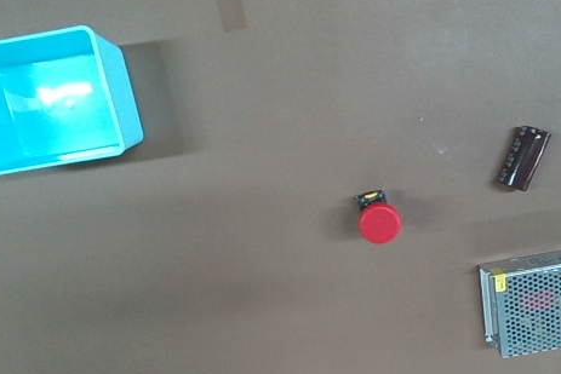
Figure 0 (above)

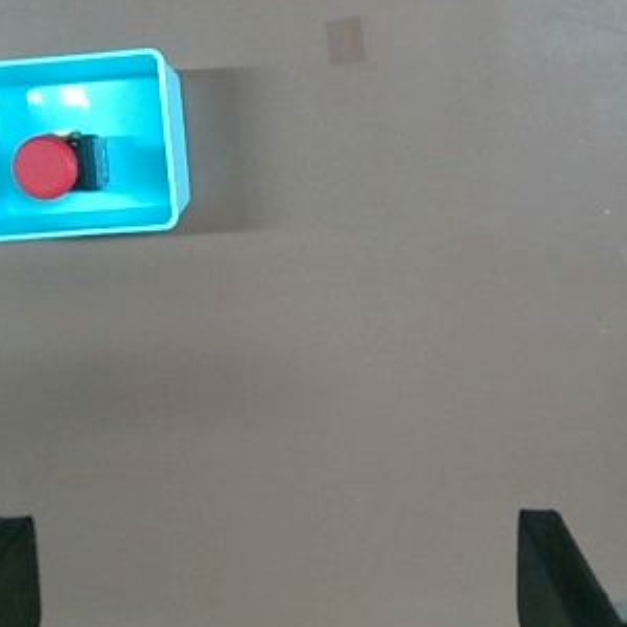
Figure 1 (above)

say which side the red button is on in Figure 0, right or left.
Right.
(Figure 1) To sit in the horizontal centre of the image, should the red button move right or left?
Right.
